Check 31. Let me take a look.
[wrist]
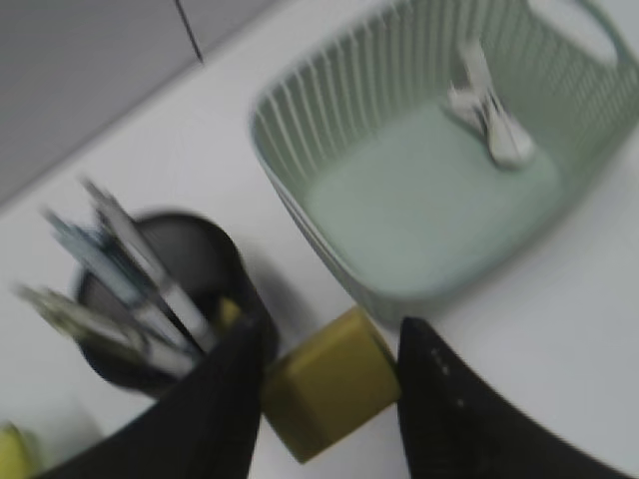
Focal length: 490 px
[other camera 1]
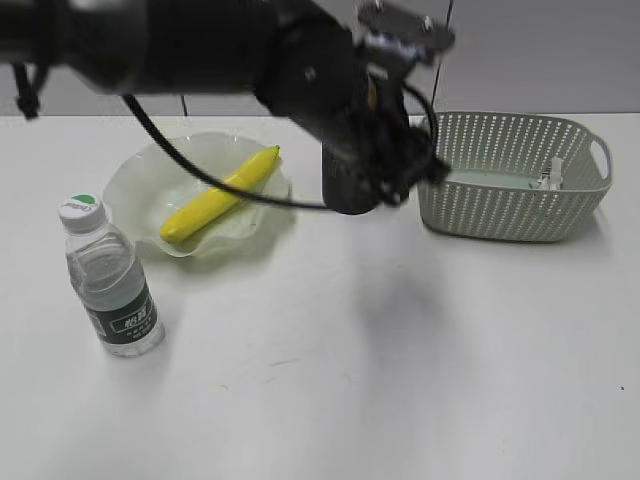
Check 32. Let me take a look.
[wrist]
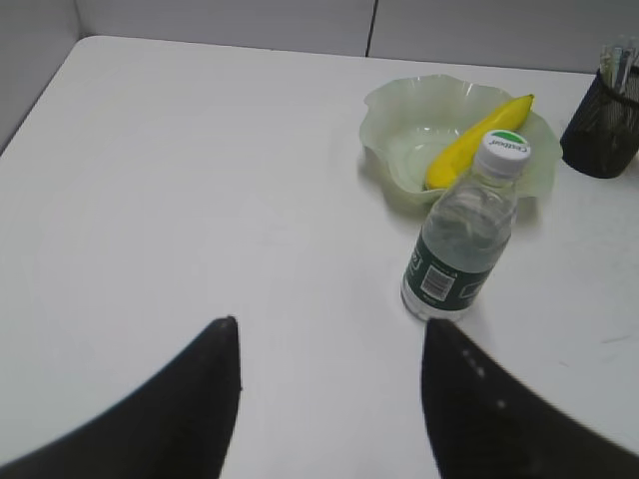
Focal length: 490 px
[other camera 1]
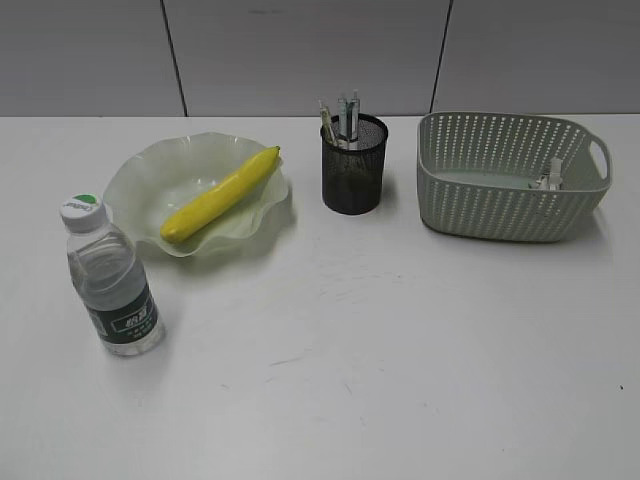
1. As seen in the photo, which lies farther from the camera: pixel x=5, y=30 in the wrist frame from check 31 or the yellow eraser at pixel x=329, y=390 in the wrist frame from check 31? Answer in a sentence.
Of pixel x=5, y=30 in the wrist frame from check 31 and the yellow eraser at pixel x=329, y=390 in the wrist frame from check 31, the camera is farther from pixel x=5, y=30 in the wrist frame from check 31.
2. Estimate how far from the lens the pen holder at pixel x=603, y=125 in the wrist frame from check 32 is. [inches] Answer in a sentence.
Relative to the camera, the pen holder at pixel x=603, y=125 in the wrist frame from check 32 sits at a depth of 20.9 inches.
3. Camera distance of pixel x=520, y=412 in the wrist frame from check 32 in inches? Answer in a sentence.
Relative to the camera, pixel x=520, y=412 in the wrist frame from check 32 sits at a depth of 3.1 inches.
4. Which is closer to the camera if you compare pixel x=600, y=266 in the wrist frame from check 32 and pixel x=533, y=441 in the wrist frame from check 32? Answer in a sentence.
Of pixel x=600, y=266 in the wrist frame from check 32 and pixel x=533, y=441 in the wrist frame from check 32, the camera is closer to pixel x=533, y=441 in the wrist frame from check 32.
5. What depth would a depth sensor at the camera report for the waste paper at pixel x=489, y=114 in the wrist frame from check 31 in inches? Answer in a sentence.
The camera is separated from the waste paper at pixel x=489, y=114 in the wrist frame from check 31 by 12.9 inches.
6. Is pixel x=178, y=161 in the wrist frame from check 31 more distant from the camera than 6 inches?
yes
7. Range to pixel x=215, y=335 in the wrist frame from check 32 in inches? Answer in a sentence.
Pixel x=215, y=335 in the wrist frame from check 32 appears at a camera distance of 4.1 inches.
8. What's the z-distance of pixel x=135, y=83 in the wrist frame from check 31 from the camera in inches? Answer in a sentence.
Pixel x=135, y=83 in the wrist frame from check 31 is at a depth of 15.1 inches.
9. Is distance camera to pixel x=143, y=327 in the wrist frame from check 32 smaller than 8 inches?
no
